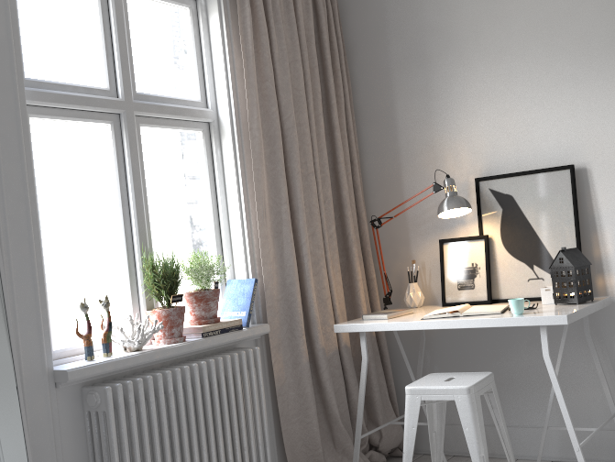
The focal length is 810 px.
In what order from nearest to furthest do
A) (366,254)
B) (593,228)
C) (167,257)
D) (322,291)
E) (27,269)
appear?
(27,269)
(167,257)
(593,228)
(322,291)
(366,254)

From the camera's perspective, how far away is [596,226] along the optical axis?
365 cm

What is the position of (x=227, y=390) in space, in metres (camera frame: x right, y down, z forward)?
(-0.32, 0.65, 3.35)

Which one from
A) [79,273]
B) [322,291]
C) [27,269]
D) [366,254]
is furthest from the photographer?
[366,254]

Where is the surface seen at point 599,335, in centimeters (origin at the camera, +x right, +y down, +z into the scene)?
(135, 48, 366)

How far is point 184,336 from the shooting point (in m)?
3.26

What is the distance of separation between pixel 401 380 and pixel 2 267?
229cm

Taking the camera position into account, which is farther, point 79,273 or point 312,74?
point 312,74

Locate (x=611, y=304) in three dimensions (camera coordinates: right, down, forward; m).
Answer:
(1.39, 0.34, 3.62)

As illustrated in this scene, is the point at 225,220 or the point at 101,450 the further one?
the point at 225,220

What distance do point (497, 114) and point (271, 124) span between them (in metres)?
1.10

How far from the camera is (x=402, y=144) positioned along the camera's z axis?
4.22 meters

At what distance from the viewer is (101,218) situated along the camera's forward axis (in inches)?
127

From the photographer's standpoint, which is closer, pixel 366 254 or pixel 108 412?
pixel 108 412

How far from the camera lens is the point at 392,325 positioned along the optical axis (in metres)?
3.52

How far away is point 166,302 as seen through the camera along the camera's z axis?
325 centimetres

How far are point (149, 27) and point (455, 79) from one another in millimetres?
1498

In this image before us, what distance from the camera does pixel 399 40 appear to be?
4.20 metres

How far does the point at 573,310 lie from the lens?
320 cm

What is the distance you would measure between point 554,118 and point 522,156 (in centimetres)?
23

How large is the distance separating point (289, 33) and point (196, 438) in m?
1.95

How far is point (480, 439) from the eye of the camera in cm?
314

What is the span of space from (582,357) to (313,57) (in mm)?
1964
